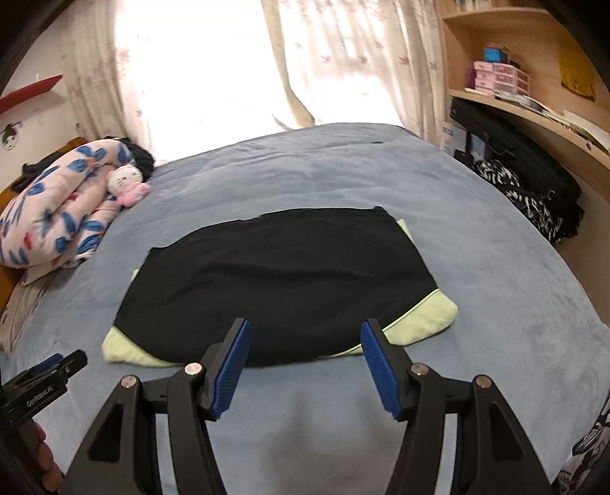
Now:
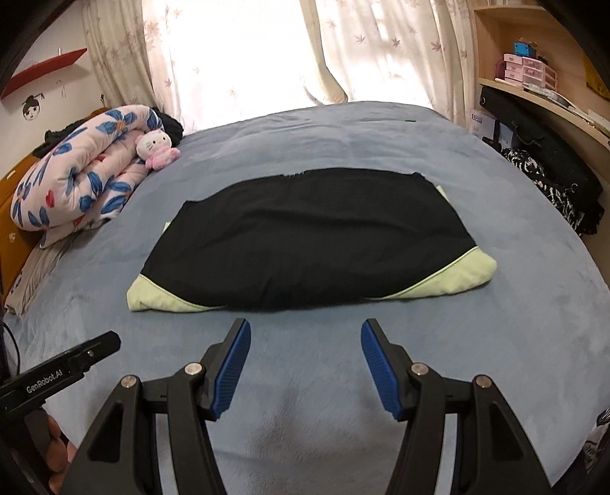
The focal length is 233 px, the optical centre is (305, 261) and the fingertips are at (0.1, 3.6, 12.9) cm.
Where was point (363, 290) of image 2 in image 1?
[314, 347]
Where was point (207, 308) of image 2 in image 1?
[173, 364]
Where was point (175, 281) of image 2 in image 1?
[144, 335]
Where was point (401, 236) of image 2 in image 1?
[355, 286]
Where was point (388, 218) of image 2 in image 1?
[342, 267]
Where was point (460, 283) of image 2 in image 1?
[415, 333]
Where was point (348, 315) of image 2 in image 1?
[299, 372]
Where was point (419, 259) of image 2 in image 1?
[373, 310]
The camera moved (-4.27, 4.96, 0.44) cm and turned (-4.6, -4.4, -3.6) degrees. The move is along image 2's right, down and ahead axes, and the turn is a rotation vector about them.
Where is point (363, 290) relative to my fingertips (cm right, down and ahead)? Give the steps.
Match in image 1: (314, 347)
Lens distortion: too large to triangulate
Estimated depth ≈ 25.4 cm
Right of the camera ≈ 6.5 cm
Down from the camera ≈ 3.2 cm
From the fingertips = (right, down, depth) − fingertips = (6.5, 3.2, 25.4) − (0.1, 3.6, 12.9) = (6.4, -0.4, 12.5) cm
Is that point where the fingertips would close? no
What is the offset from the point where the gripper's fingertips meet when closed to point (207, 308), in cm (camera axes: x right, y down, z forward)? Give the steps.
Match in image 1: (173, 364)
Lens distortion: too large to triangulate
Estimated depth ≈ 28.4 cm
Right of the camera ≈ -12.9 cm
Down from the camera ≈ 6.2 cm
From the fingertips = (right, down, depth) − fingertips = (-12.9, 6.2, 28.4) − (0.1, 3.6, 12.9) = (-13.0, 2.6, 15.5) cm
Is that point where the fingertips would close? no
